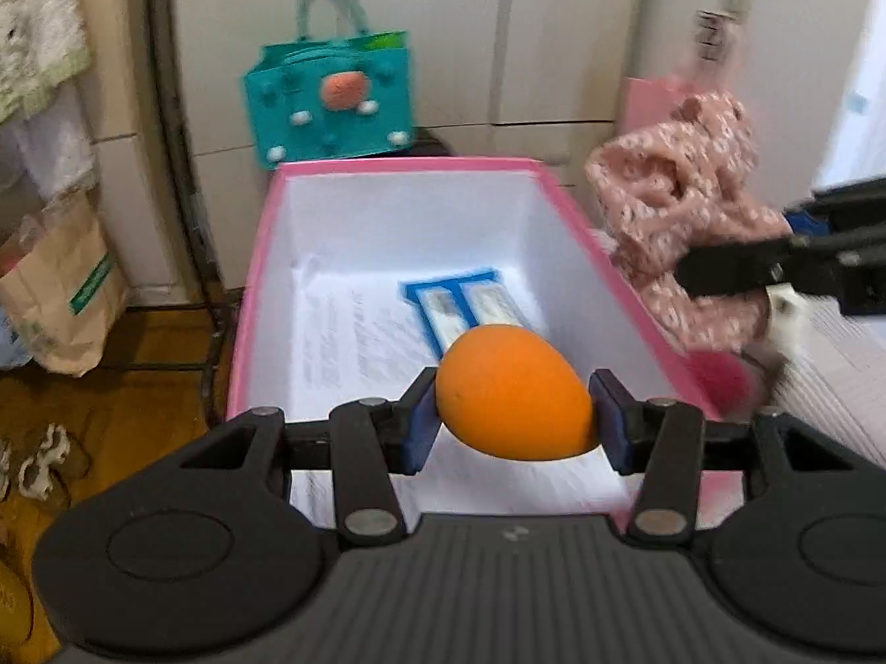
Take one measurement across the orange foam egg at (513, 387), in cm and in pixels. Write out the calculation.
True size ≈ 4.0 cm
Endpoints: (509, 325), (519, 460)
Size in pixels = sqrt((519 - 509)^2 + (460 - 325)^2) = 135 px
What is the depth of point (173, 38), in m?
0.769
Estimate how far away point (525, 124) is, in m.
1.187
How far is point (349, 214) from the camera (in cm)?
37.3
